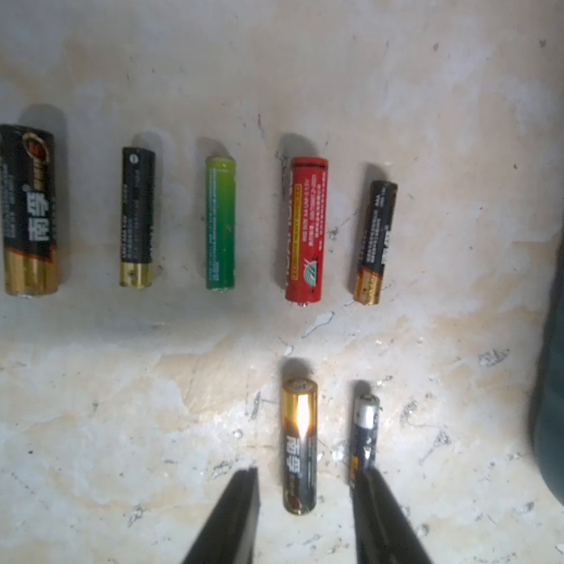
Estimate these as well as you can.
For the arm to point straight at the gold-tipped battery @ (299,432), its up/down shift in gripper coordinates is 2.2 cm down.
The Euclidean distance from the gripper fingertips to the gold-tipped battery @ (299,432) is 4.3 cm.
